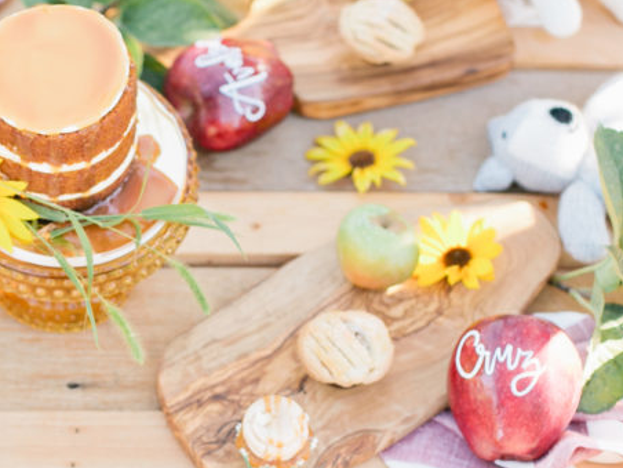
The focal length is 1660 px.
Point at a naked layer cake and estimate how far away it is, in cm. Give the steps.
Location: (57, 102)
Edges: (31, 8), (86, 207)
Size in the image = √((86 - 31)² + (207 - 8)²) = 206 px
True size ≈ 11.9 cm
Depth = focal length · true size / size in the image = 1660 · 11.9 / 206 = 95.9 cm
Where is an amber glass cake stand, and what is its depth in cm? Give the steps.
Location: (109, 278)
Edges: (11, 315), (197, 176)
Size in the image = √((197 - 11)² + (315 - 176)²) = 232 px
True size ≈ 14.9 cm
Depth = focal length · true size / size in the image = 1660 · 14.9 / 232 = 106.6 cm
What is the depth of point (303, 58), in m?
1.287
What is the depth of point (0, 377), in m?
1.158
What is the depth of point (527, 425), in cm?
107.6
